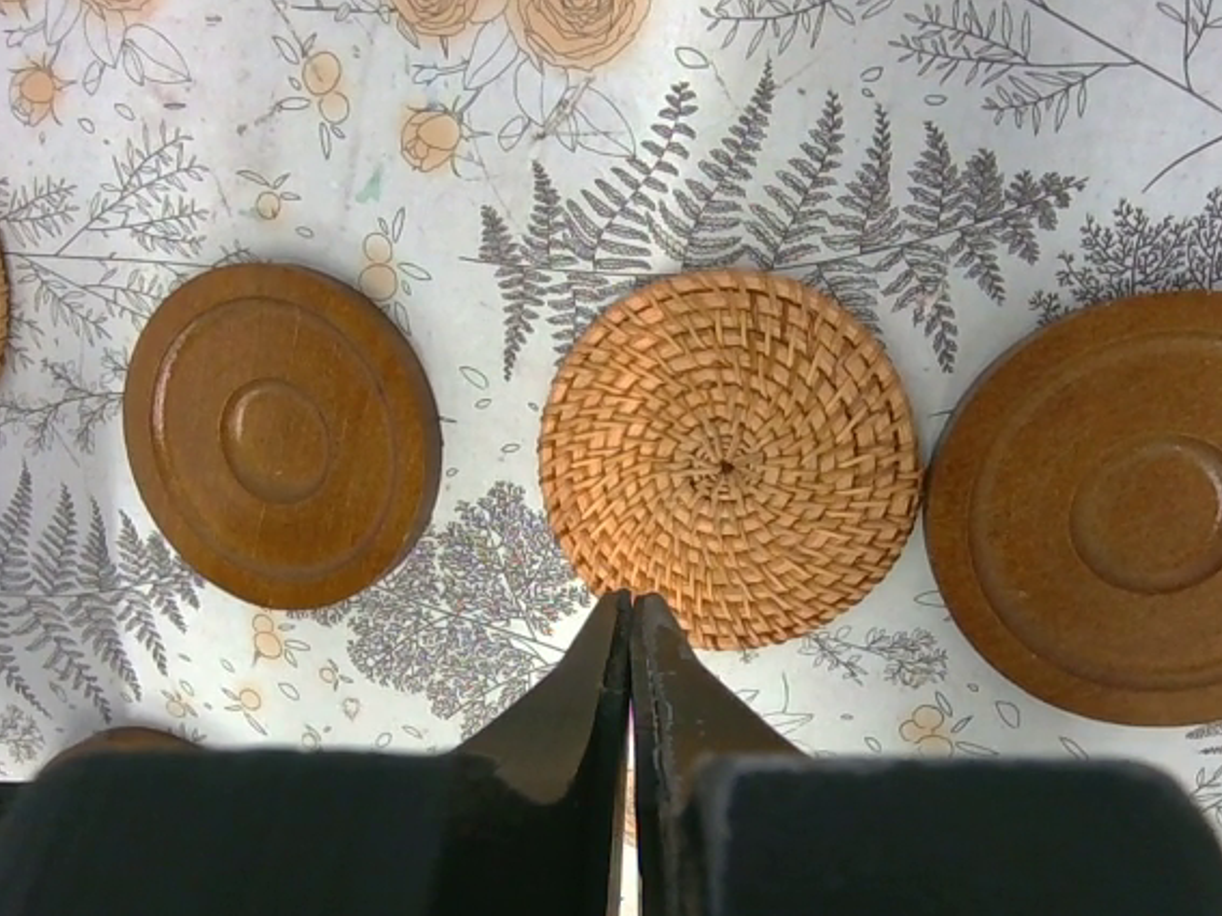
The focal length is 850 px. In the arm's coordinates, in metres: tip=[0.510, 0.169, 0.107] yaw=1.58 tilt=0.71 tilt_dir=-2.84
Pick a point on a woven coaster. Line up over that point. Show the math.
Woven coaster: pixel (731, 473)
Where the gripper would land: (716, 510)
Offset right in the picture ≈ 0.004 m
Offset up in the picture ≈ 0.011 m
Picture right, in the arm's axes = (cos(yaw), sin(yaw)) = (cos(1.58), sin(1.58)) = (-0.009, 1.000)
Picture up, in the arm's axes = (-sin(yaw), cos(yaw)) = (-1.000, -0.009)
Move = offset right * picture right + offset up * picture up = 0.004 * (-0.009, 1.000) + 0.011 * (-1.000, -0.009) = (-0.011, 0.004) m
Goal = tip + move = (0.510, 0.169) + (-0.011, 0.004) = (0.499, 0.173) m
Distance to move = sqrt((-0.011)^2 + 0.004^2) = 0.012 m
Already lined up (within 0.02 m)? 0.012 < 0.02, so yes
